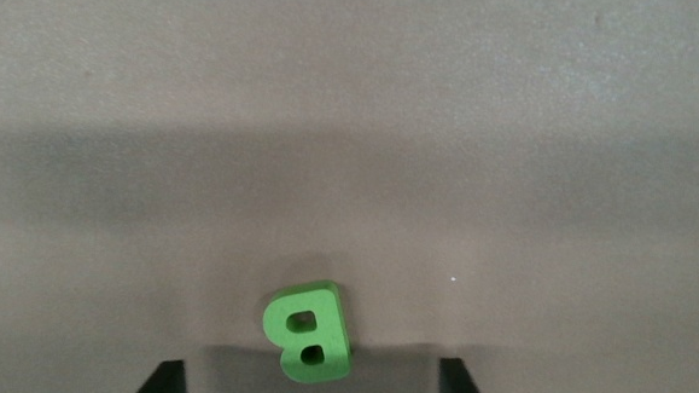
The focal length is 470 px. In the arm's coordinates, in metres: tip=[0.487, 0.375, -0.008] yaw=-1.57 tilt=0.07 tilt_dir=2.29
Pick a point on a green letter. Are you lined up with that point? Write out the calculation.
Green letter: pixel (304, 323)
Spot straight below the gripper: (312, 371)
Error right in the image ≈ -0.002 m
Error up in the image ≈ 0.020 m
Image right, in the arm's axes = (cos(yaw), sin(yaw)) = (cos(-1.57), sin(-1.57)) = (0.001, -1.000)
Image up, in the arm's axes = (-sin(yaw), cos(yaw)) = (1.000, 0.001)
Move = error right · image right + error up · image up = -0.002 · (0.001, -1.000) + 0.020 · (1.000, 0.001) = (0.020, 0.002) m
Target = tip + move = (0.487, 0.375) + (0.020, 0.002) = (0.507, 0.377) m
Distance to move = √(0.020² + 0.002²) = 0.02010 m
Lined up (within 0.02 m)? 0.02010 ≥ 0.02, so no
